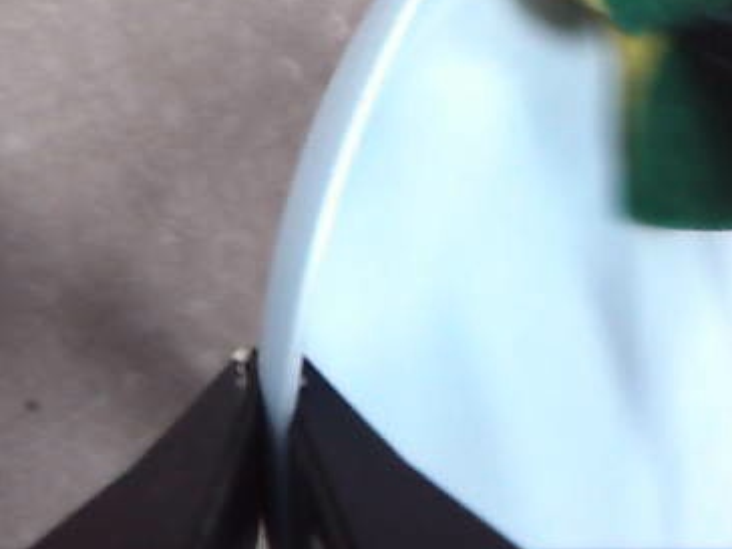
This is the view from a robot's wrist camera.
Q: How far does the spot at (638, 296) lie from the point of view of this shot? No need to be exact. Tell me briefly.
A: The spot at (638, 296) sits 20 centimetres from the camera.
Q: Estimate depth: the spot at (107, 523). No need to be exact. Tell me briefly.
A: The camera is separated from the spot at (107, 523) by 8 centimetres.
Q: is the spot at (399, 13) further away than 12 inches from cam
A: No.
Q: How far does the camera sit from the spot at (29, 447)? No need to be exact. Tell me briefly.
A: The spot at (29, 447) appears at a camera distance of 30 centimetres.
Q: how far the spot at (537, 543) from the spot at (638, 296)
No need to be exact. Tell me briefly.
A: distance from the spot at (537, 543) to the spot at (638, 296) is roughly 6 centimetres
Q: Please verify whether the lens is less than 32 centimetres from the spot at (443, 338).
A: Yes.
